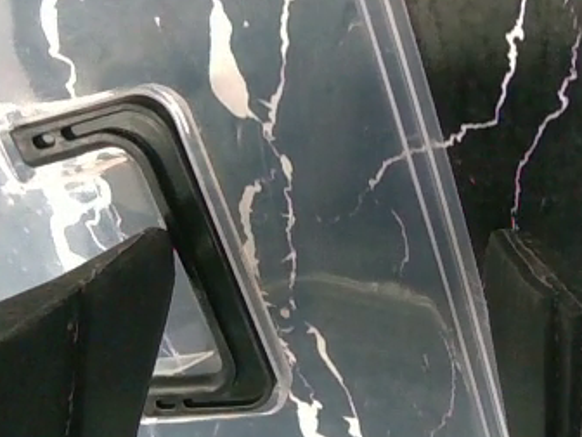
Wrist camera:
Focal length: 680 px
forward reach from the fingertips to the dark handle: 2.9 centimeters
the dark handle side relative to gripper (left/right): Left
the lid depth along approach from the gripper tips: 4.3 centimeters
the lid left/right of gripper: Left
